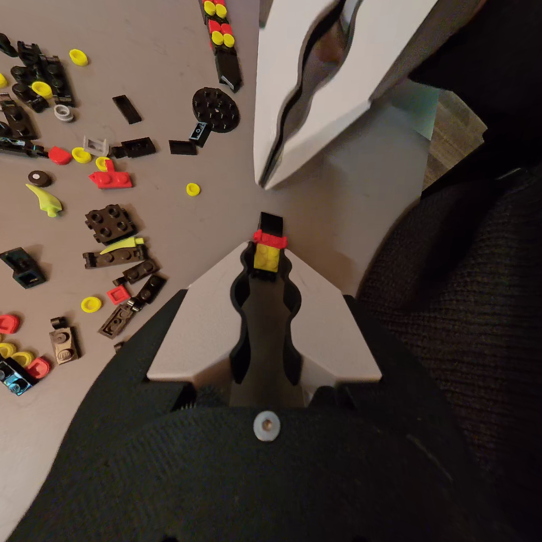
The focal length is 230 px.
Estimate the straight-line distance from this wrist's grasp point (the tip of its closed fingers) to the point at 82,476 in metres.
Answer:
0.126

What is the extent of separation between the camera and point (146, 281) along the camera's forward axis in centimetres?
12.7

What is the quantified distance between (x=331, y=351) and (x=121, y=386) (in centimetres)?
6.0

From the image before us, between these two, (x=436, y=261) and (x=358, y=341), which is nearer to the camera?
(x=358, y=341)

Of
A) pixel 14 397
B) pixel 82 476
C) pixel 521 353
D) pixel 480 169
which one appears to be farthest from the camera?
pixel 480 169

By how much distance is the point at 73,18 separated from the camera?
135mm

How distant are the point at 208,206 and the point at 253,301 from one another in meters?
0.069

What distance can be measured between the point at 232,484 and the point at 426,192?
35.9 cm

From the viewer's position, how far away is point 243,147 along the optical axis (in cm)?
16.5

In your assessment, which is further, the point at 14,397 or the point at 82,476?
the point at 14,397

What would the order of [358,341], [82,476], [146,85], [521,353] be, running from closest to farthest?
[82,476]
[358,341]
[521,353]
[146,85]

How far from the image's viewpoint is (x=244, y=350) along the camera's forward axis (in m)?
0.075

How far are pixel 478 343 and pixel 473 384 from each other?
0.074ft

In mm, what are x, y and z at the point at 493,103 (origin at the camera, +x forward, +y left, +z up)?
(206, -201, 152)

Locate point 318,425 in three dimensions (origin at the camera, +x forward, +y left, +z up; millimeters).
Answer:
(50, -11, -34)

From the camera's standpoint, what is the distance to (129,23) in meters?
0.148

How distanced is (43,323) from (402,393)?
0.151 m

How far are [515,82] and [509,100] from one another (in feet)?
0.059

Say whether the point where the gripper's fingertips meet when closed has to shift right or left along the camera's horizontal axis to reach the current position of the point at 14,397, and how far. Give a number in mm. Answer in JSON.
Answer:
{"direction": "left", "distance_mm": 113}

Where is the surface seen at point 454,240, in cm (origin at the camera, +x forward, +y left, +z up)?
(17.4, -14.0, 2.4)

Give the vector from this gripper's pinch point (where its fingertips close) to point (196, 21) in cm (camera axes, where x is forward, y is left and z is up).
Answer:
(1.4, 5.5, 16.8)

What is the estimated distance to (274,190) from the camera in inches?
6.64

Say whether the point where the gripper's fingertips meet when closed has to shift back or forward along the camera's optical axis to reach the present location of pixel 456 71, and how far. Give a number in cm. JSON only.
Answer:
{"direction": "forward", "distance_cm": 4.0}

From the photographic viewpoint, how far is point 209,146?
6.10 inches

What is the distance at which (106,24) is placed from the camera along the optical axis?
0.142m

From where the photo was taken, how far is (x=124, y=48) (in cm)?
14.4

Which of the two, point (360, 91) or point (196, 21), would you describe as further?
point (196, 21)
